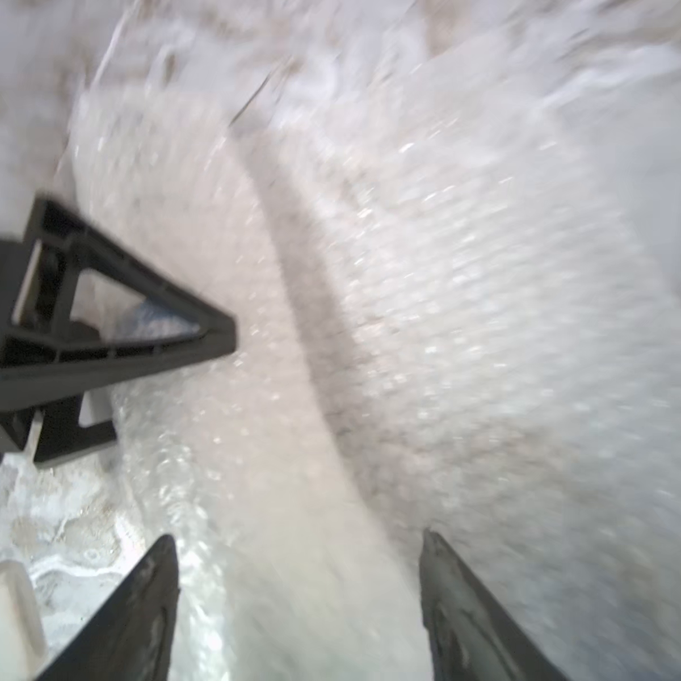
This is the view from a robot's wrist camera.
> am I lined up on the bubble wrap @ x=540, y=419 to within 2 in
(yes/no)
No
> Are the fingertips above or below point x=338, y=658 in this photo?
Above
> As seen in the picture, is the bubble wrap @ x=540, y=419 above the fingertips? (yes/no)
Yes
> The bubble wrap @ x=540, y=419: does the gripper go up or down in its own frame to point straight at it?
Down
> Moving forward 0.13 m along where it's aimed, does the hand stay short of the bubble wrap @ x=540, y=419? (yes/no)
No
